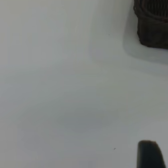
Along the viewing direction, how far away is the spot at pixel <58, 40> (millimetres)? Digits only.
577
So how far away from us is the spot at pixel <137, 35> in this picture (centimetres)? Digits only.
57.3
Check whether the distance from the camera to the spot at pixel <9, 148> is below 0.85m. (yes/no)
yes
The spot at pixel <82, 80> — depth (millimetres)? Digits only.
535
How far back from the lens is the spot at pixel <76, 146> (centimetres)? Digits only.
48.2
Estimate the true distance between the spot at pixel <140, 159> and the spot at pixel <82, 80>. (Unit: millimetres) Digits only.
430
